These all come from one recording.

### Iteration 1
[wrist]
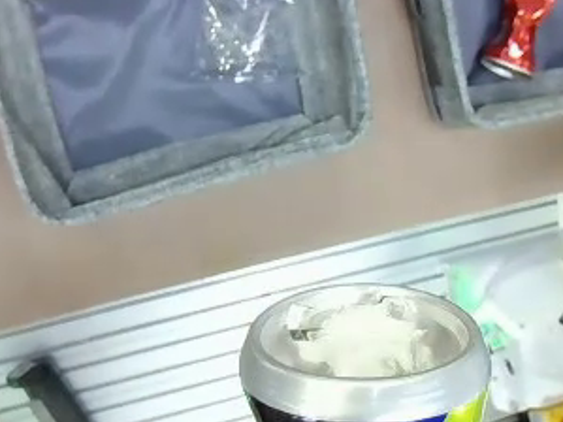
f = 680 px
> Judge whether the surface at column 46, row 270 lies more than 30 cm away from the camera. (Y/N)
Y
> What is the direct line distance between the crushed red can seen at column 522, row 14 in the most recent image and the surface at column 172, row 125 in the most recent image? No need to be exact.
33 cm

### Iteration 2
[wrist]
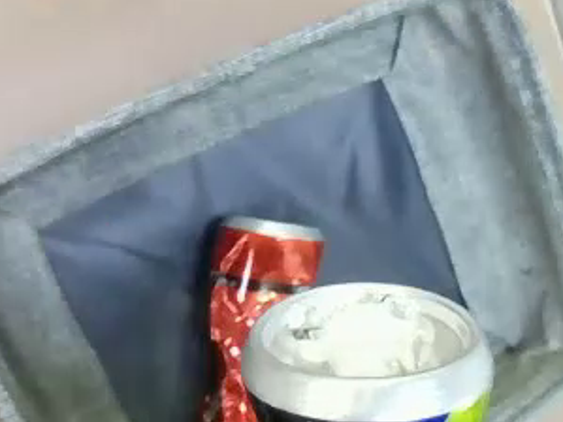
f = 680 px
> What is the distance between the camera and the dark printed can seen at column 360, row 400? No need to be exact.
11 cm
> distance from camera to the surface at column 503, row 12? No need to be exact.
32 cm
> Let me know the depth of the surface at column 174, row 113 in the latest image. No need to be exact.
33 cm
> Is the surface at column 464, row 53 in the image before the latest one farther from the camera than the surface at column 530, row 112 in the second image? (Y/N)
Y
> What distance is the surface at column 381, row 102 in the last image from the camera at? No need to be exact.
38 cm
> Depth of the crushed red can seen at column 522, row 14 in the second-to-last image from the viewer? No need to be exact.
59 cm
